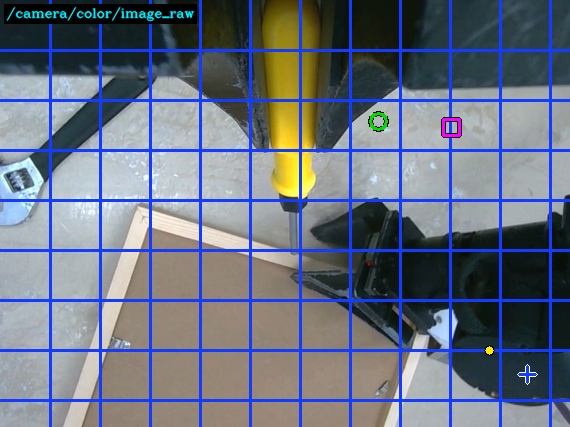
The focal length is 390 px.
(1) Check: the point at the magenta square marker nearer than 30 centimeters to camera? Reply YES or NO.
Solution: NO
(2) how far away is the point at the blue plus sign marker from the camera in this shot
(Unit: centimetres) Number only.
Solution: 20.6
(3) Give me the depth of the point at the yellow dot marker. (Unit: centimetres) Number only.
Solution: 21.2
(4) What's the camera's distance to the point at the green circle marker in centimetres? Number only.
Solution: 41.0
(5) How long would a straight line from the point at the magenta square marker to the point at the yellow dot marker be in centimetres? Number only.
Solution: 29.3
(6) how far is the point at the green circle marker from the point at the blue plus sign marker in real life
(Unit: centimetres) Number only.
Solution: 27.7
